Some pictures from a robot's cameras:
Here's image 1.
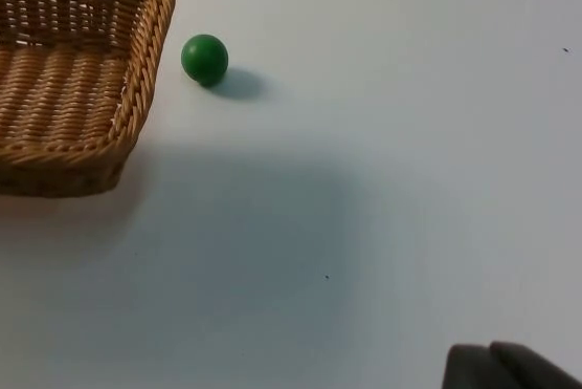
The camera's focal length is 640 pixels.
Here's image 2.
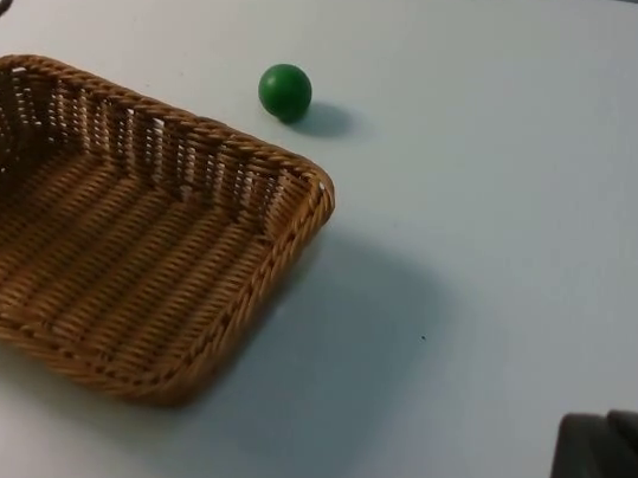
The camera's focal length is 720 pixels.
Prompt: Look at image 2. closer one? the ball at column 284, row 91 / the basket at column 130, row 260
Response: the basket

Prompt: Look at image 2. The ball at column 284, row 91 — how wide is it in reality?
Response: 4.3 cm

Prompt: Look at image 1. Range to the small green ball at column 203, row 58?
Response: 56.8 cm

